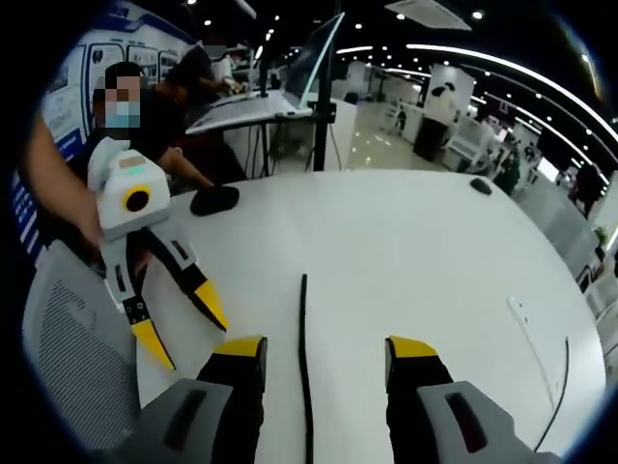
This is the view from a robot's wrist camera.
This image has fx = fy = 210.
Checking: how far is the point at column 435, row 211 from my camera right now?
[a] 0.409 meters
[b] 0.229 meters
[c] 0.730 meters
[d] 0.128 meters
a
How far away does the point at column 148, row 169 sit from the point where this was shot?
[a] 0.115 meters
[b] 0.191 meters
a
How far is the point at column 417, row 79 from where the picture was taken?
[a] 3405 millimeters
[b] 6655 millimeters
a
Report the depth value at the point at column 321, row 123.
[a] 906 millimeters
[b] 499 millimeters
b
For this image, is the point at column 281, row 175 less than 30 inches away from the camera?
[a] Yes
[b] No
a
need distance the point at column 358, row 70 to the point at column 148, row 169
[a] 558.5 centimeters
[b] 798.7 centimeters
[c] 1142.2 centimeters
a
